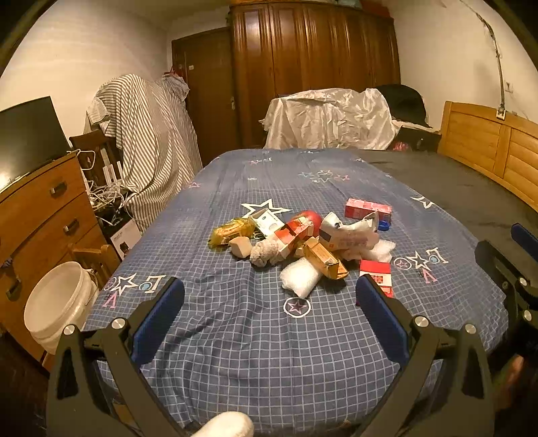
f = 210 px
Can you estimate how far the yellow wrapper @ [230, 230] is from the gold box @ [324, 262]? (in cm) 20.4 centimeters or so.
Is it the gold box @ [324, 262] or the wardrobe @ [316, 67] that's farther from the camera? The wardrobe is farther.
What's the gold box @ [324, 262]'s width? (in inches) Just about 1.3 inches.
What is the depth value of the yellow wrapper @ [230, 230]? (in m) Maybe 0.409 meters.
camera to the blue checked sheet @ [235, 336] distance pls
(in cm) Somewhere near 23.1 centimeters.
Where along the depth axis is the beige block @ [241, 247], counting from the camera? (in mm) 360 millimeters, roughly.
